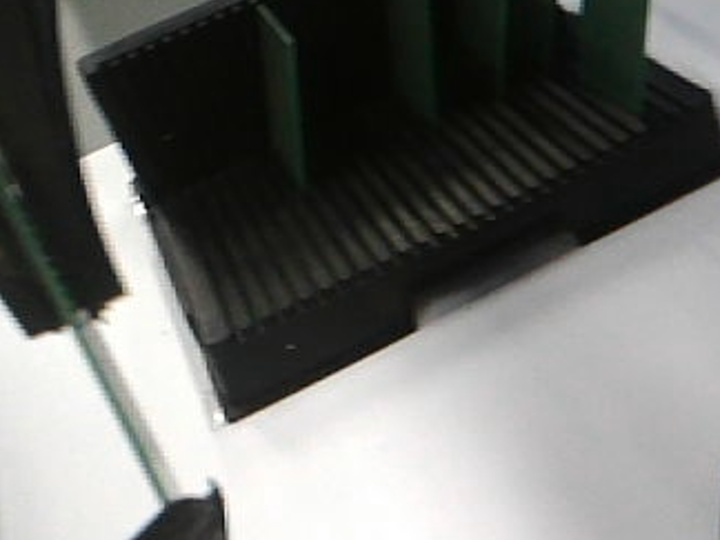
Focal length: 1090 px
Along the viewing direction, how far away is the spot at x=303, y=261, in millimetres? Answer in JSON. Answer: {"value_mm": 485}
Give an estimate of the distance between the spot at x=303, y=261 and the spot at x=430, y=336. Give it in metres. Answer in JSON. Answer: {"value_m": 0.065}
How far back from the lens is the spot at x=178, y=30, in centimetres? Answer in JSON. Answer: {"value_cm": 54.2}
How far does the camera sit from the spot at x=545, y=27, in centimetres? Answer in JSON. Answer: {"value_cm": 53.9}
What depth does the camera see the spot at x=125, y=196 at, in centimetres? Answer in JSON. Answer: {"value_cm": 62.2}
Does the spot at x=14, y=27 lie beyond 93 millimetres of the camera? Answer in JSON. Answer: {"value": true}
